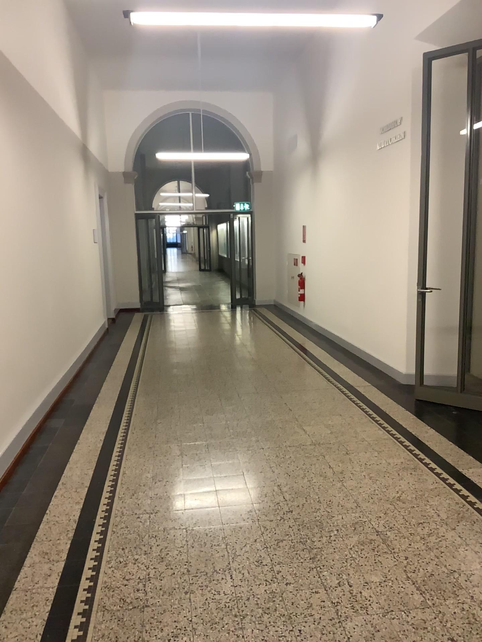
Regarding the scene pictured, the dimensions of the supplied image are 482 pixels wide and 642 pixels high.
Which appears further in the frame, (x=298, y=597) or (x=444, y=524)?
(x=444, y=524)

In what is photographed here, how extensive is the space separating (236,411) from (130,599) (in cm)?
251

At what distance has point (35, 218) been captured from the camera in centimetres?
462

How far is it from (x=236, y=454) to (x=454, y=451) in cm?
154

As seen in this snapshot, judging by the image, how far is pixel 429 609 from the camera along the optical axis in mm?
2248

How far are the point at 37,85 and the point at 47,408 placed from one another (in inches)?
114

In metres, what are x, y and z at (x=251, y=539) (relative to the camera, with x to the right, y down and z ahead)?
(0.06, 1.17, 2.77)

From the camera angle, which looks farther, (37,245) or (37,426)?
(37,245)

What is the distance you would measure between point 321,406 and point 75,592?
9.50ft

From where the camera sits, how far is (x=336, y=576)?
246cm

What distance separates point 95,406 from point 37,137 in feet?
8.06

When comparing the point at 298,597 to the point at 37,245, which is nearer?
the point at 298,597

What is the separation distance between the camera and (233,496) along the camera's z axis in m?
3.23

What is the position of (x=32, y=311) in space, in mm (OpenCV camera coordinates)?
(-1716, -25, 4434)

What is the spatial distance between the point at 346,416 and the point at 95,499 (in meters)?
2.25

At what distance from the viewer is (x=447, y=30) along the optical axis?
15.2 feet

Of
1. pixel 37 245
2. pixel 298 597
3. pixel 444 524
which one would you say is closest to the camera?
pixel 298 597

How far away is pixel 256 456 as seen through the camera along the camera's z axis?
12.5ft

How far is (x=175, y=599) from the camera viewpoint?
7.67ft

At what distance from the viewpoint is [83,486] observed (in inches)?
134

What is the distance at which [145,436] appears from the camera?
4223 millimetres

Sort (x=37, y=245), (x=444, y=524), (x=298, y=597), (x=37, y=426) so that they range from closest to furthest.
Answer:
(x=298, y=597), (x=444, y=524), (x=37, y=426), (x=37, y=245)

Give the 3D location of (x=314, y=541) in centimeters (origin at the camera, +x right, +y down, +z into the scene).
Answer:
(38, 117, 274)
